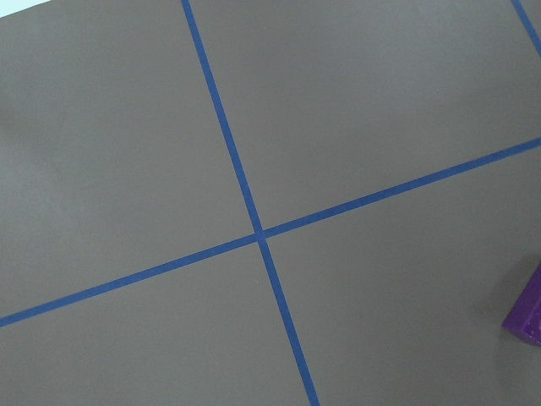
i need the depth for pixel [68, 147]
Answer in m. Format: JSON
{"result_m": 0.496}

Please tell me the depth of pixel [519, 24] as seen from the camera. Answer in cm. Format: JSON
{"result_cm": 49.0}

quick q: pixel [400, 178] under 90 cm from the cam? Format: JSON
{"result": true}

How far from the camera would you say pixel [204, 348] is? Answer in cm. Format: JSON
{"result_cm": 44.3}

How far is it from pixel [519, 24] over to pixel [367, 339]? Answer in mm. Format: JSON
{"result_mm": 432}

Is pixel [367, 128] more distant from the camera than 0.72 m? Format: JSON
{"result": false}

